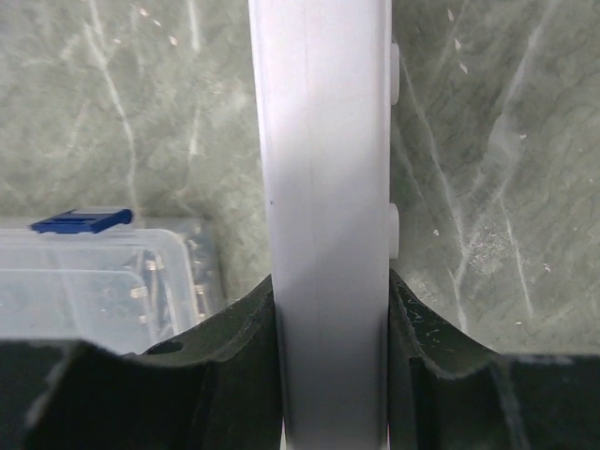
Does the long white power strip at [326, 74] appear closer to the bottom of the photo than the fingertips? no
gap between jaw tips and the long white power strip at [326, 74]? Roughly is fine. 8 centimetres
